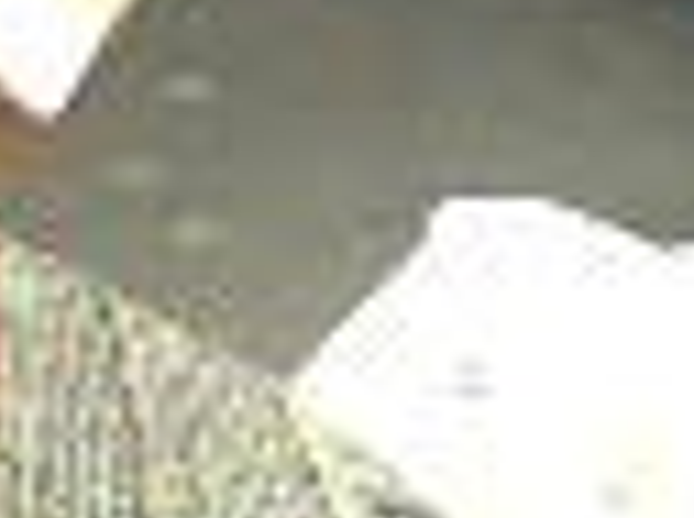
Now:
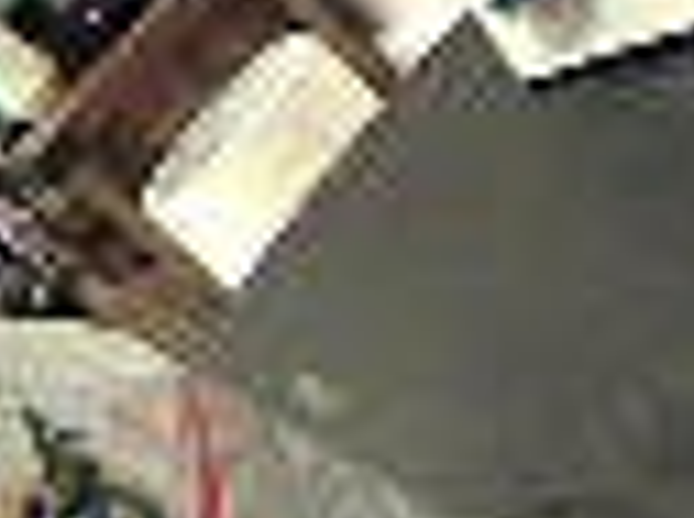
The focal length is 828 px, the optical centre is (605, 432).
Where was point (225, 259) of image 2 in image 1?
[30, 65]
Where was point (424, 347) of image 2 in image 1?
[253, 54]
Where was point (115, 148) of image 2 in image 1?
out of view
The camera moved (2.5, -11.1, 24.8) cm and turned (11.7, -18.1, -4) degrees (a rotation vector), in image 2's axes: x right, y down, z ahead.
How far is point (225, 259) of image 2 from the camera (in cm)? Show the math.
In image 1: (30, 65)
Lens distortion: too large to triangulate
Depth ≈ 88.6 cm
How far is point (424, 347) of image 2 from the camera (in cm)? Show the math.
In image 1: (253, 54)
Lens distortion: too large to triangulate
Depth ≈ 31.8 cm
